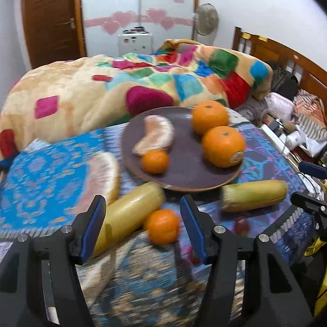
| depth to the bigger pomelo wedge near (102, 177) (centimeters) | 18.9 |
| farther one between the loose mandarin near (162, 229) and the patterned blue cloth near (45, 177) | patterned blue cloth |
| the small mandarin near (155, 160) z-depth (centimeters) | 18.6 |
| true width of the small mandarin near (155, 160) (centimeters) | 3.4 |
